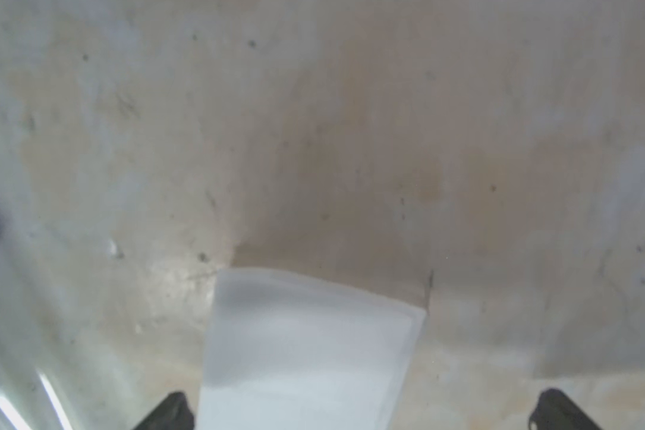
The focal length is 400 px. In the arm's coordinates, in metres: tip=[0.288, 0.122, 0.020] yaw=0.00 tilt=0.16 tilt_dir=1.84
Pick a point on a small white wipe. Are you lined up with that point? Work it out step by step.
Small white wipe: at (304, 367)
Going straight down, the gripper lands at: (371, 368)
Offset right in the picture ~ -0.017 m
Offset up in the picture ~ 0.000 m
Picture right, in the arm's axes = (cos(yaw), sin(yaw)) = (cos(0.00), sin(0.00)) = (1.000, 0.000)
Picture up, in the arm's axes = (-sin(yaw), cos(yaw)) = (0.000, 1.000)
Move = offset right * picture right + offset up * picture up = -0.017 * (1.000, 0.000) + 0.000 * (0.000, 1.000) = (-0.017, 0.000) m
Goal = tip + move = (0.288, 0.122) + (-0.017, 0.000) = (0.271, 0.122) m
Length of the move = sqrt((-0.017)**2 + 0.000**2) = 0.017 m
Lined up (within 0.02 m)? 0.017 < 0.02, so yes
